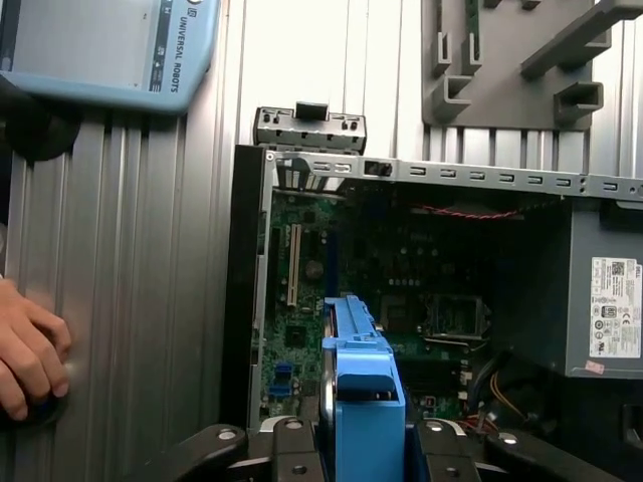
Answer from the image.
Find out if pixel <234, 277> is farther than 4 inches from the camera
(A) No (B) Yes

(B) Yes

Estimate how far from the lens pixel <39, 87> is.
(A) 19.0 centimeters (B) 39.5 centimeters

(B) 39.5 centimeters

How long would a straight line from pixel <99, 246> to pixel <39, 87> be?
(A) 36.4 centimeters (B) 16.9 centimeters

(B) 16.9 centimeters

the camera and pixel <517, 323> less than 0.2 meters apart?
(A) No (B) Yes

(A) No

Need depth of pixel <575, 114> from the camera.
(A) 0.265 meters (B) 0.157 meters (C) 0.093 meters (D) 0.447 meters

(D) 0.447 meters

